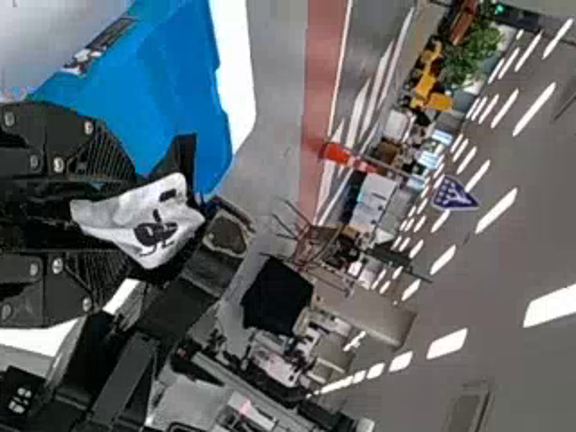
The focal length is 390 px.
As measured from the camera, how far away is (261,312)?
4.771m

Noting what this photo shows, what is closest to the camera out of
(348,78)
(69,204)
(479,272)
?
(69,204)

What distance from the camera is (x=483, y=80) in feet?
31.046

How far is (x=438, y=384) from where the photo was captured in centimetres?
471.1

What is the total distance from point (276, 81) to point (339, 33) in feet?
3.877

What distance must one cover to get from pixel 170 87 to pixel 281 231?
4.534m

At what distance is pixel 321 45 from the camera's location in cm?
339.7

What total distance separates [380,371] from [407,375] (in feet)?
4.265

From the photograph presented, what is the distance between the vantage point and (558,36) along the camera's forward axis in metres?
6.955

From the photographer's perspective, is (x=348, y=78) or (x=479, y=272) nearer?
(x=348, y=78)

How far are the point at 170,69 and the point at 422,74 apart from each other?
977.5cm

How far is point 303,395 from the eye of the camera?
7.645 feet

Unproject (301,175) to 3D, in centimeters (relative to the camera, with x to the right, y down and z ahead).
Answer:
(15.2, -49.0, 473.6)

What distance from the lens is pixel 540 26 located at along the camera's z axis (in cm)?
715.3

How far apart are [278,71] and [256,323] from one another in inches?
128.80

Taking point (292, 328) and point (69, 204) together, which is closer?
point (69, 204)

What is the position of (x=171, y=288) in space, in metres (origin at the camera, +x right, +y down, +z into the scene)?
(-0.059, 0.037, 0.193)

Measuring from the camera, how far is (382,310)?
7248 mm

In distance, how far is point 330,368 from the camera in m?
8.149

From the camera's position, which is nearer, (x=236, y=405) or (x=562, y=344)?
(x=562, y=344)

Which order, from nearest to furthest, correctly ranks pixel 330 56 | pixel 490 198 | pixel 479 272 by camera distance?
pixel 330 56 < pixel 479 272 < pixel 490 198

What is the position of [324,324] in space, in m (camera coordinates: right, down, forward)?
(0.702, 2.128, 7.683)

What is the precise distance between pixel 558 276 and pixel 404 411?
111.01 inches
